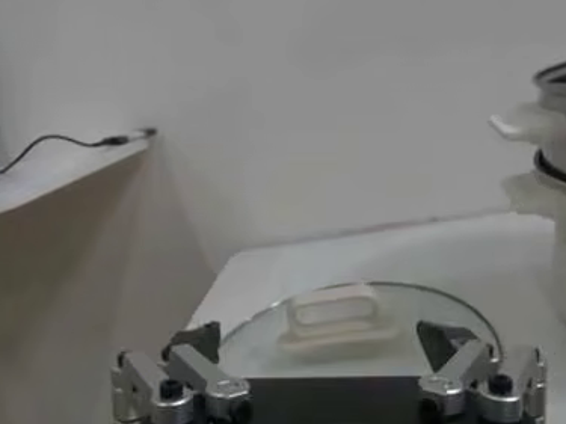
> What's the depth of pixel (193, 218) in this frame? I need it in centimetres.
Maybe 81.6 cm.
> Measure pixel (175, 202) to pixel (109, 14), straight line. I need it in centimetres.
Just about 30.2 cm.
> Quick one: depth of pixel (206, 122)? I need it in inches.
Depth: 30.2 in.
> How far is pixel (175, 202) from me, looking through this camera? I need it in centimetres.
Roughly 81.4 cm from the viewpoint.
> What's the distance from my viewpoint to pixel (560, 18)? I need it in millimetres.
Its depth is about 642 mm.
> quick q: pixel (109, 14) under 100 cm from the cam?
Yes
